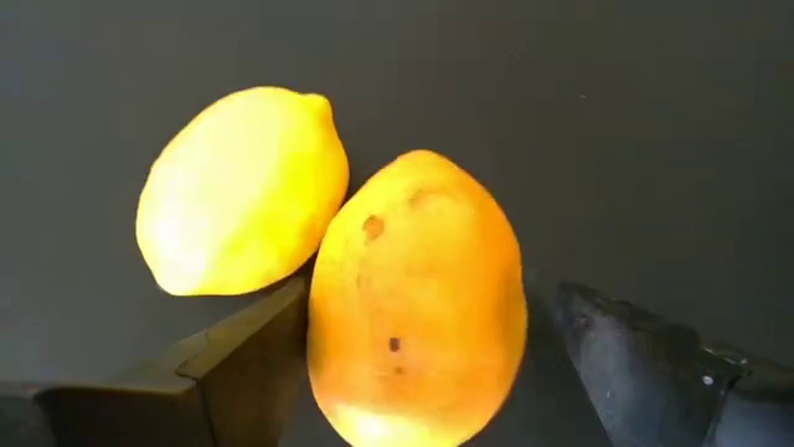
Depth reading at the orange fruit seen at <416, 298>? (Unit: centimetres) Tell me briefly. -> Depth: 8.3 centimeters.
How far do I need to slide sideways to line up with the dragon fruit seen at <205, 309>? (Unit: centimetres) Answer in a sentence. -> There isn't a dragon fruit in this view.
